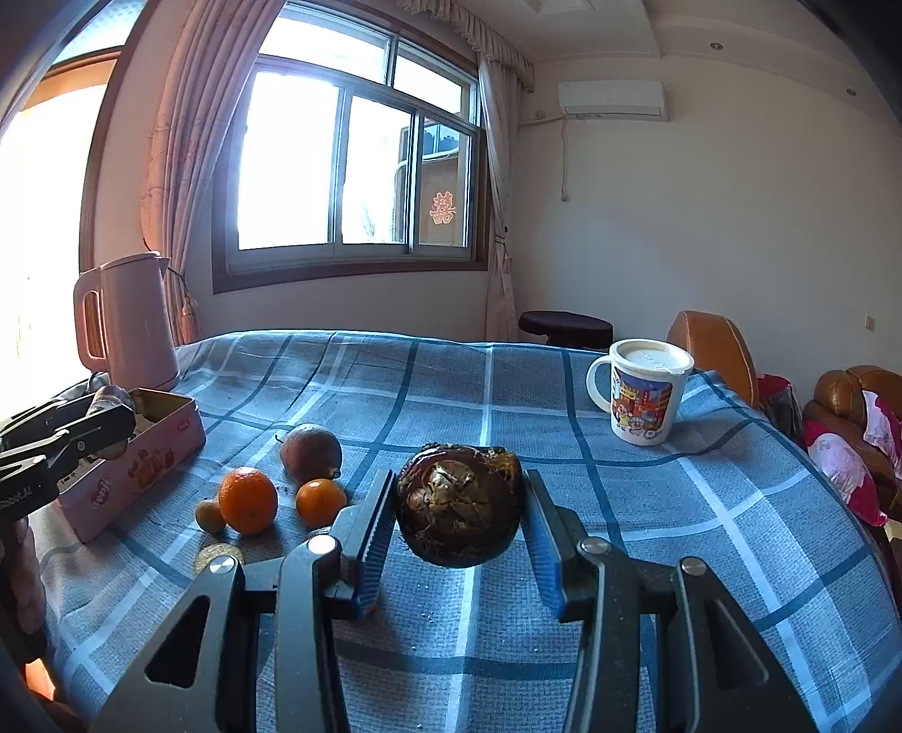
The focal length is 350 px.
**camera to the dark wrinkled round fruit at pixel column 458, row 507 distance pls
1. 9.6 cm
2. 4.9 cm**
1

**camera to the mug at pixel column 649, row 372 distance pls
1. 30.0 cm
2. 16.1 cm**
1

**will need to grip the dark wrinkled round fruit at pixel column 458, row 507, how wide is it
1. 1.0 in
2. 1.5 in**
2

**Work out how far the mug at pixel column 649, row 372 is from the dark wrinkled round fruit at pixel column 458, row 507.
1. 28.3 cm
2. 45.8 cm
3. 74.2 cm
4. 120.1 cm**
1

